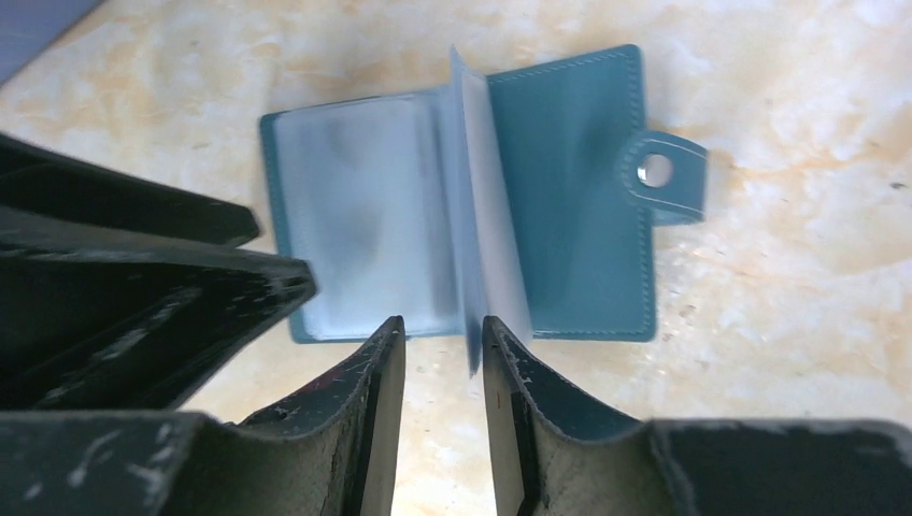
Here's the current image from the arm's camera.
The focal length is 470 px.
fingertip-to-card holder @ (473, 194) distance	5.2 cm
